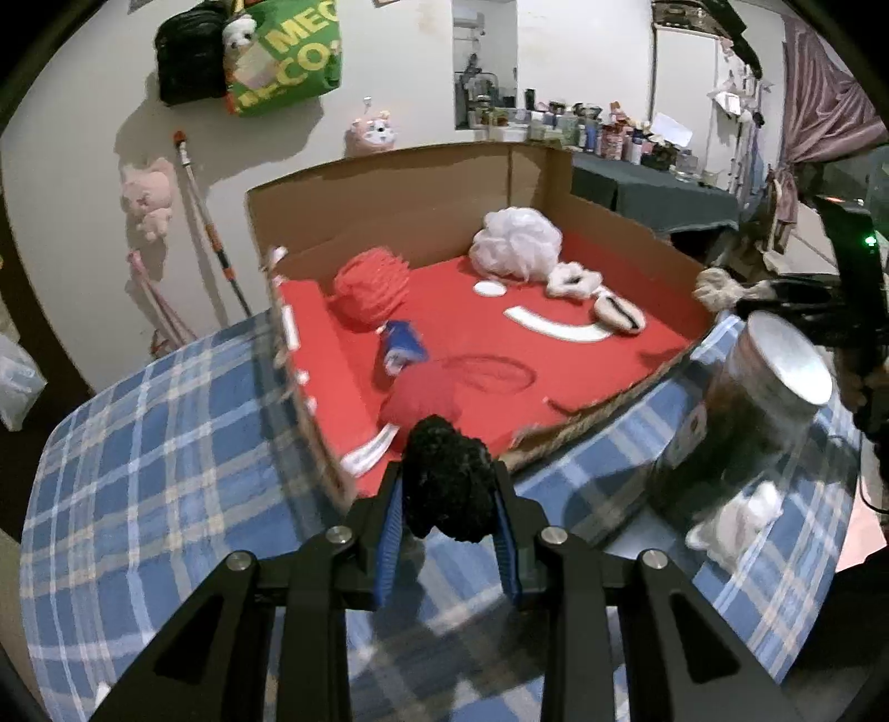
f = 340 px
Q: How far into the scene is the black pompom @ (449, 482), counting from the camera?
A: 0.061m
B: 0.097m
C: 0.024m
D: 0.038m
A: B
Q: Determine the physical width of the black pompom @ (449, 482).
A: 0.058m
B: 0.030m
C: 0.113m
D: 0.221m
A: B
